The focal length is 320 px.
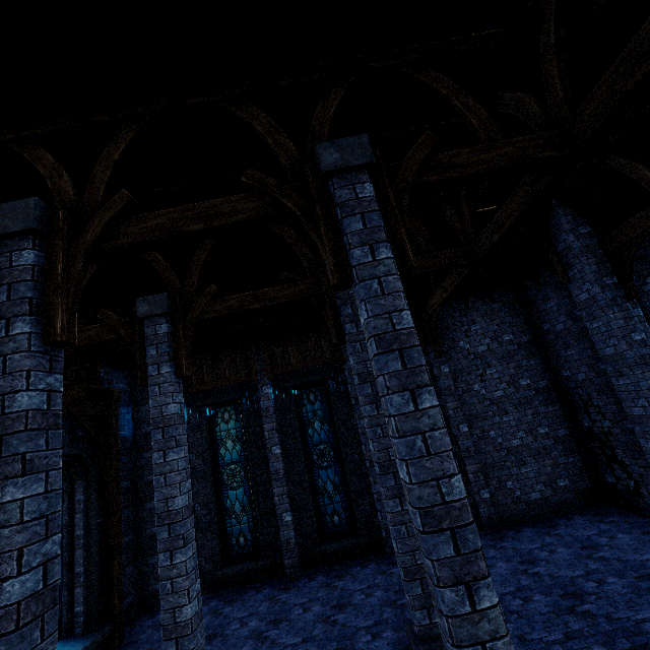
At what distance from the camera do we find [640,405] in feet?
25.0

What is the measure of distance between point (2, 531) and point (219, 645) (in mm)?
6564

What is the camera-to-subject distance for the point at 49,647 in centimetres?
294

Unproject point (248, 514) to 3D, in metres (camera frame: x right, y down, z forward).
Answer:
(-2.45, 6.04, 10.37)

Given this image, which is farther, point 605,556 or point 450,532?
point 605,556

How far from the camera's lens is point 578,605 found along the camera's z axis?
586 cm

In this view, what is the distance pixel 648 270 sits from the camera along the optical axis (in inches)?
335

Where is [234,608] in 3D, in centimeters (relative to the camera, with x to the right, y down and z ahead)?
(-236, 736, 843)

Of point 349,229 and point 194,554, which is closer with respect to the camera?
point 349,229

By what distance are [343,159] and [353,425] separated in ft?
28.6

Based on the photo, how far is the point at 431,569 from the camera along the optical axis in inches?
111

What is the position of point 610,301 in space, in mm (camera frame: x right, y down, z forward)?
(7065, -590, 8031)

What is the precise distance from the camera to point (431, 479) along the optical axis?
2945 mm

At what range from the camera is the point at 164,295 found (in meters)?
6.73

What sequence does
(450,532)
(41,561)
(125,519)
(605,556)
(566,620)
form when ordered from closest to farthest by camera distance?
(450,532), (41,561), (566,620), (605,556), (125,519)

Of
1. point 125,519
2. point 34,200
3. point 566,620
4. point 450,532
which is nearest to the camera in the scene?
point 450,532

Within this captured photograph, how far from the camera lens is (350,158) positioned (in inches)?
152

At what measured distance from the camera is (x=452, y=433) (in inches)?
417

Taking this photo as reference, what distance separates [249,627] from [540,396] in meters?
10.4

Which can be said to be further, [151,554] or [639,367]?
[151,554]

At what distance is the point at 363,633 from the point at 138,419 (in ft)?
28.8

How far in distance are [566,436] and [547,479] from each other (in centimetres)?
150

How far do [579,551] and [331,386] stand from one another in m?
7.42
